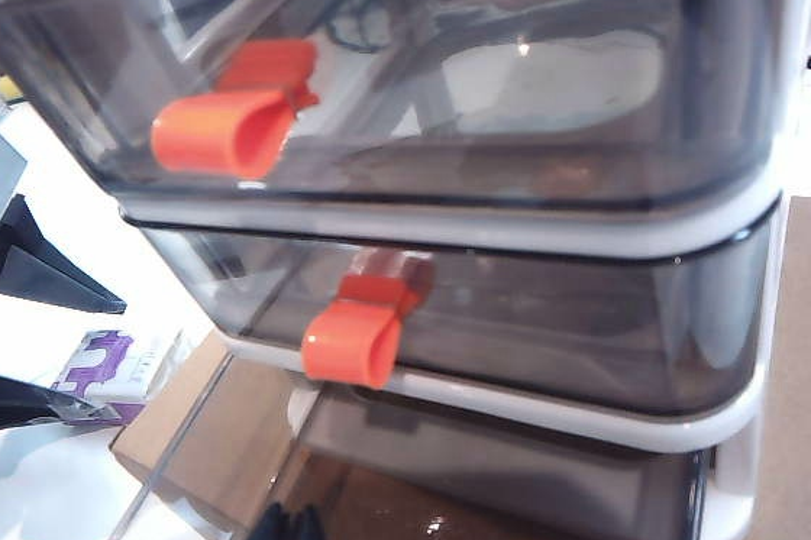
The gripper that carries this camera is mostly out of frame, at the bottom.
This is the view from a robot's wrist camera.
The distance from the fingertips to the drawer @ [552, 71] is 72 millimeters.
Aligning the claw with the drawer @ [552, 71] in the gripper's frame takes 32 millimeters to the right and 61 millimeters up.
